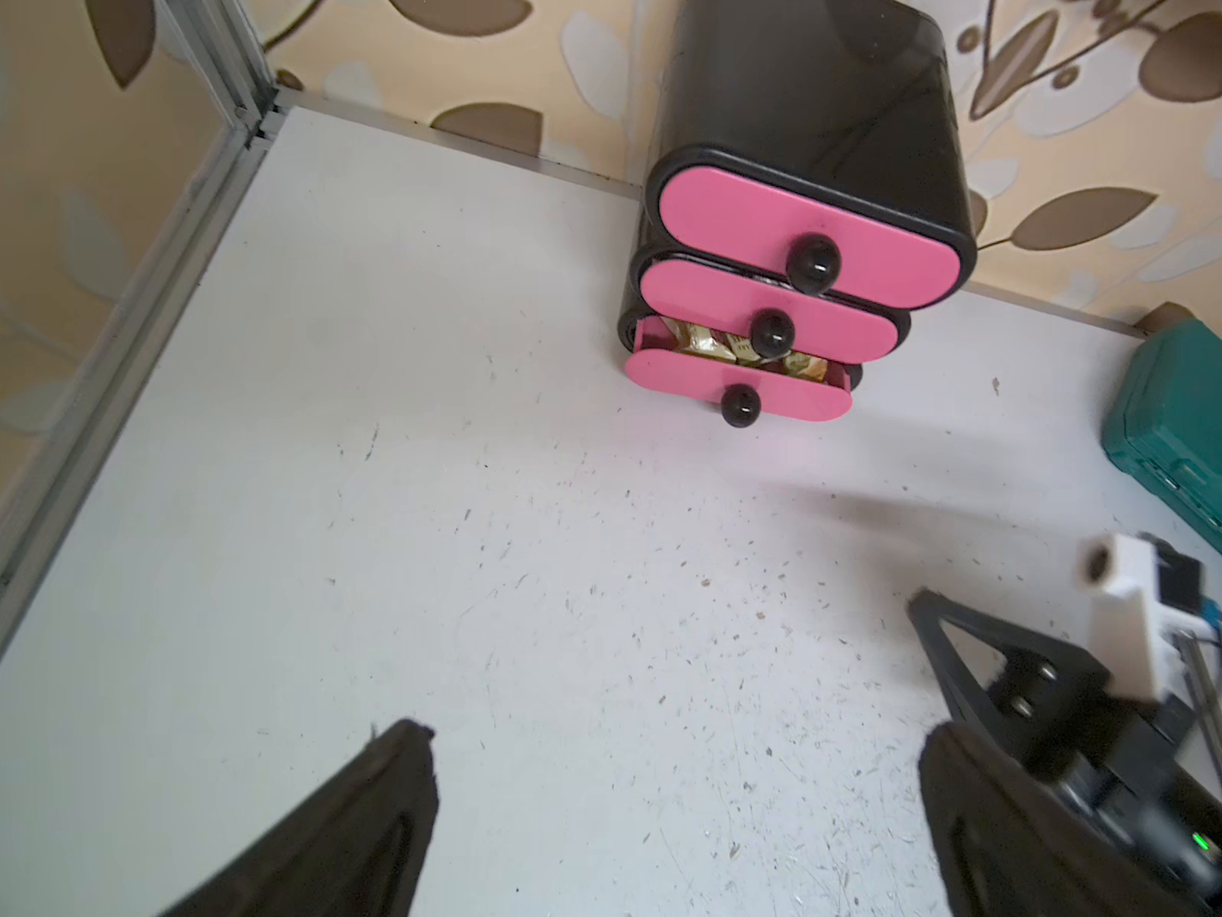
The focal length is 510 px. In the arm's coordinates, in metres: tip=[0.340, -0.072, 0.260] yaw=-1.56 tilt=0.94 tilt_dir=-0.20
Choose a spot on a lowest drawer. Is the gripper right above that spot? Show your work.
Lowest drawer: pixel (736, 388)
Spot straight below the gripper: (574, 723)
Offset right in the image ≈ 0.097 m
Offset up in the image ≈ 0.211 m
Image right, in the arm's axes = (cos(yaw), sin(yaw)) = (cos(-1.56), sin(-1.56)) = (0.011, -1.000)
Image up, in the arm's axes = (-sin(yaw), cos(yaw)) = (1.000, 0.011)
Move = offset right × image right + offset up × image up = 0.097 × (0.011, -1.000) + 0.211 × (1.000, 0.011) = (0.212, -0.095) m
Goal = tip + move = (0.340, -0.072) + (0.212, -0.095) = (0.552, -0.167) m
Distance to move = √(0.212² + (-0.095)²) = 0.232 m
Lined up (within 0.02 m)? 0.232 ≥ 0.02, so no
